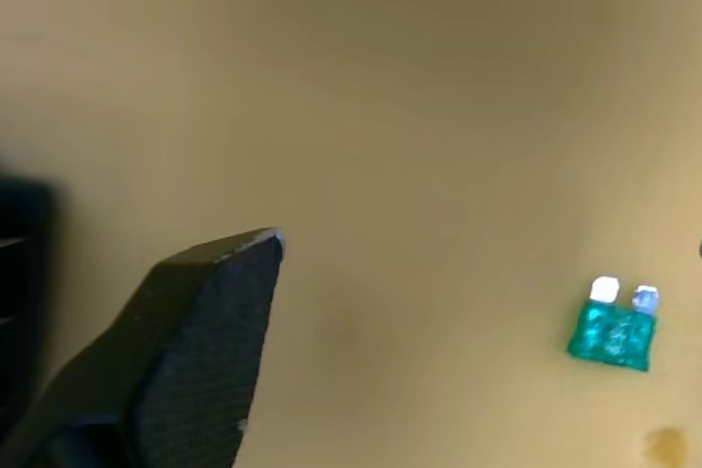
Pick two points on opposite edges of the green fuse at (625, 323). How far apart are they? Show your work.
Physical size ≈ 1.6 cm
Edges: (577, 315), (654, 329)
Size in the image = sqrt((654 - 577)^2 + (329 - 315)^2) = 78 px
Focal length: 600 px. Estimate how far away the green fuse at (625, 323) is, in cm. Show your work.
Depth = focal length * physical size / size in the image = 600 * 1.6 / 78 = 12.3 cm
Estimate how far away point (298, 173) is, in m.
0.103
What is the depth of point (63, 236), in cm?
10.1
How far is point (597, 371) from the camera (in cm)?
12.1
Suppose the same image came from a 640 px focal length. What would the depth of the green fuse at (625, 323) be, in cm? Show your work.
Depth = focal length * physical size / size in the image = 640 * 1.6 / 78 = 13.1 cm
